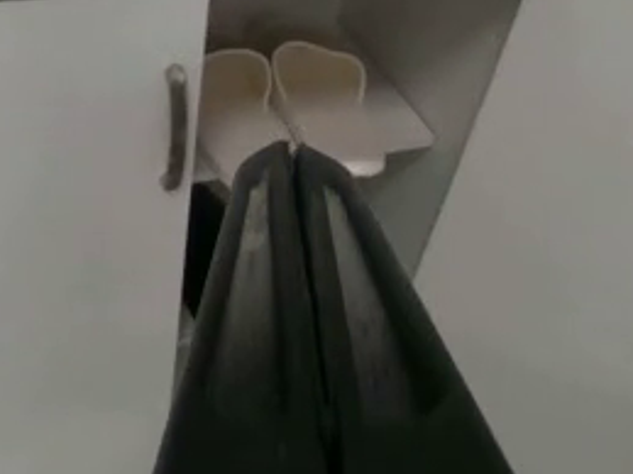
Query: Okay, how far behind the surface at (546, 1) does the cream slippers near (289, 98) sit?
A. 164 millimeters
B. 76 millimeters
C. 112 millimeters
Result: C
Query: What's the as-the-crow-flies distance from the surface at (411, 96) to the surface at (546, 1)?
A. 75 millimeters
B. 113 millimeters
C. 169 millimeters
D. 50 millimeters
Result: C
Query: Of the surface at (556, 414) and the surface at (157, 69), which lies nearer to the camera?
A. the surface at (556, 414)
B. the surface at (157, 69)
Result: B
